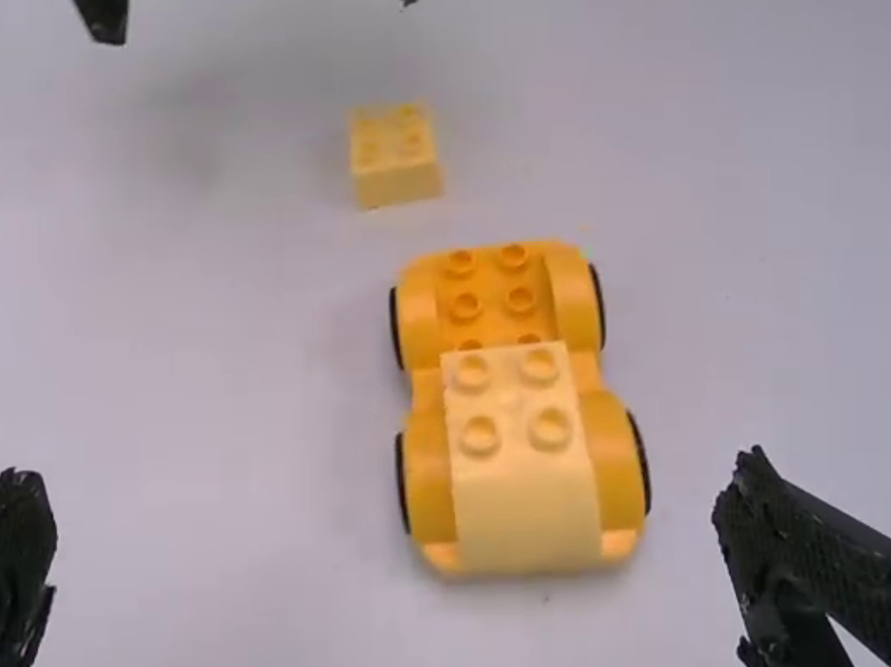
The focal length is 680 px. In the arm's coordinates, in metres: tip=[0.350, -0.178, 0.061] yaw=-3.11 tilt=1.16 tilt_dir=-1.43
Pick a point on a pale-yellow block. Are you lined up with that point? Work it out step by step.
Pale-yellow block: pixel (523, 474)
Spot straight below the gripper: (471, 639)
Gap right in the picture ≈ 0.020 m
Gap up in the picture ≈ 0.025 m
Picture right, in the arm's axes = (cos(yaw), sin(yaw)) = (cos(-3.11), sin(-3.11)) = (-1.000, -0.032)
Picture up, in the arm's axes = (-sin(yaw), cos(yaw)) = (0.032, -1.000)
Move = gap right × picture right + gap up × picture up = 0.020 × (-1.000, -0.032) + 0.025 × (0.032, -1.000) = (-0.019, -0.026) m
Target = tip + move = (0.350, -0.178) + (-0.019, -0.026) = (0.331, -0.204) m
Distance to move = √((-0.019)² + (-0.026)²) = 0.032 m
Lined up (within 0.02 m)? 0.032 ≥ 0.02, so no
